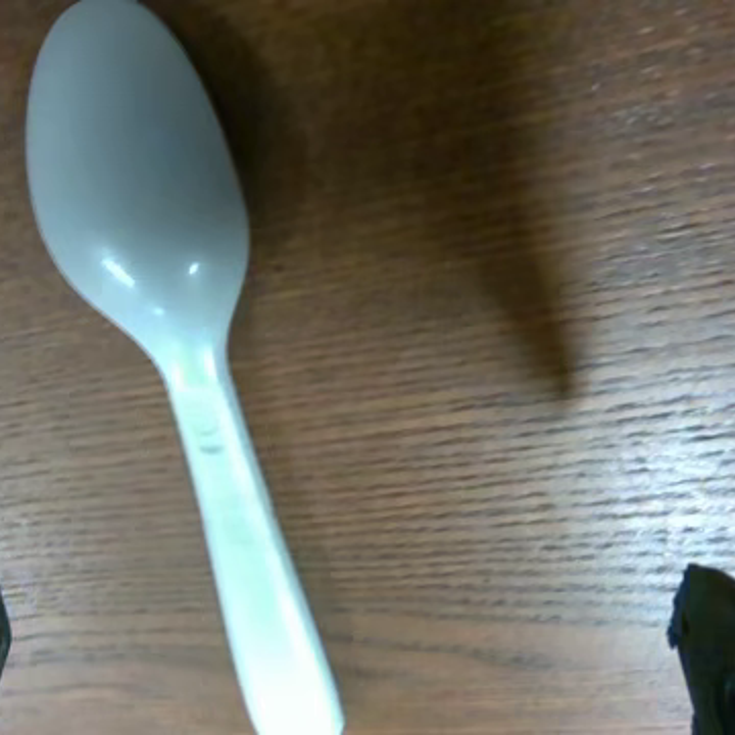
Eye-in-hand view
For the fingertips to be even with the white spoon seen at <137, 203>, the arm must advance 0.022 m.
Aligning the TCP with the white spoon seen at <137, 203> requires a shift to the left.
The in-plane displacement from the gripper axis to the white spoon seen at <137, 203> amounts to 0.026 m to the left and 0.053 m up.
